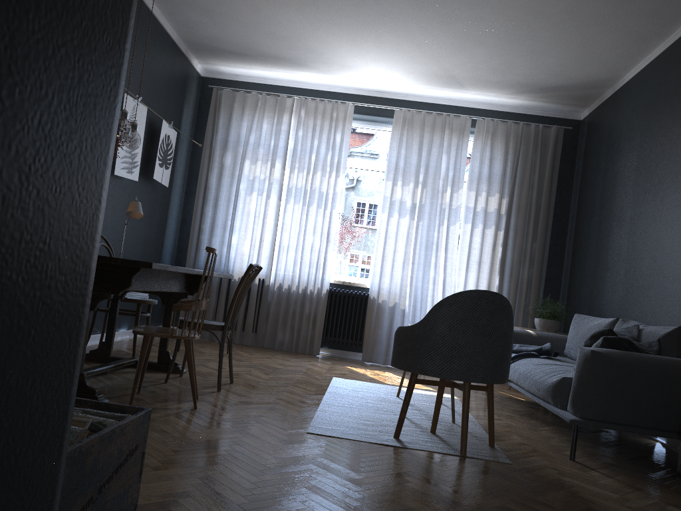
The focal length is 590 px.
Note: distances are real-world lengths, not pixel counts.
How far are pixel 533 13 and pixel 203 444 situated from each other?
3913mm

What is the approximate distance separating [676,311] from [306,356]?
11.4ft

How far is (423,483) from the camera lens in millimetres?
2335

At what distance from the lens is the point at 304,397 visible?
12.5ft

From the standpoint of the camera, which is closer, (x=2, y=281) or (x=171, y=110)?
(x=2, y=281)

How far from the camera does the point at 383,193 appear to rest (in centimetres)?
641

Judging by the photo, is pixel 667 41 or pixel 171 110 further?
pixel 171 110

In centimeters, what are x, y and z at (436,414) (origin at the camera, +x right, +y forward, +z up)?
(53, 325, -82)

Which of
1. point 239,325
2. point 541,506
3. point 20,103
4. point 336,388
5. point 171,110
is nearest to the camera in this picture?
point 20,103

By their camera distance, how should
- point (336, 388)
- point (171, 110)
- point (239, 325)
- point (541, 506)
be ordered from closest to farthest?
1. point (541, 506)
2. point (336, 388)
3. point (171, 110)
4. point (239, 325)

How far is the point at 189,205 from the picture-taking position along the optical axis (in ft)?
21.9

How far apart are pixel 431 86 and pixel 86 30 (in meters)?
5.75

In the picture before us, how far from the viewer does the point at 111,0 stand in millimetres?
934

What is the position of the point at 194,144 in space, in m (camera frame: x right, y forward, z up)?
(-1.66, 6.72, 1.37)

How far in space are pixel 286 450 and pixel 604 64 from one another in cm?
447

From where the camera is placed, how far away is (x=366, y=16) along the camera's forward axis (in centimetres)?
490

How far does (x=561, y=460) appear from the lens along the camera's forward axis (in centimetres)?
304

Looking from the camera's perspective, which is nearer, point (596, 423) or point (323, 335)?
point (596, 423)

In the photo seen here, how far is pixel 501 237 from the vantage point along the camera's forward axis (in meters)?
6.27

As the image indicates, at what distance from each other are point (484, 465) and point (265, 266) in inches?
162

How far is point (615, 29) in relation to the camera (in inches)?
179

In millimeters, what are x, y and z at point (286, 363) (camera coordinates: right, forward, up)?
(-488, 5373, -899)

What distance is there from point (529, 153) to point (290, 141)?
2.59 meters
